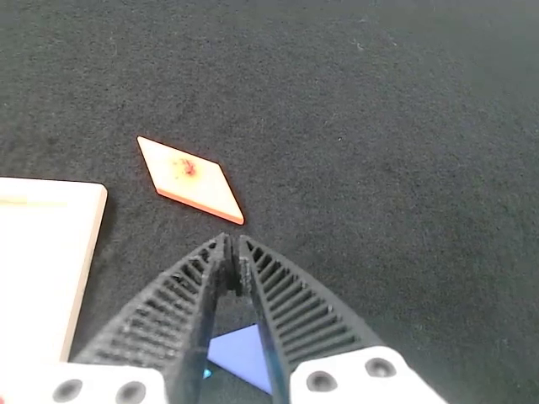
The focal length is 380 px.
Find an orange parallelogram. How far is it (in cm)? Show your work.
Pixel: (189, 179)
Edge pixels: (182, 203), (199, 157)
Span in the image = √((199 - 182)² + (203 - 157)²) = 49 px
Physical span ≈ 2.6 cm
Distance from the camera = focal length × physical span / span in the image = 380 × 2.6 / 49 = 20.2 cm
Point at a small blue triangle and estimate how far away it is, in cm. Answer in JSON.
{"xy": [240, 353], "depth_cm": 16.0}
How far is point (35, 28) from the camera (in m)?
0.257
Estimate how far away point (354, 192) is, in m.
0.214
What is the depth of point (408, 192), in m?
0.217
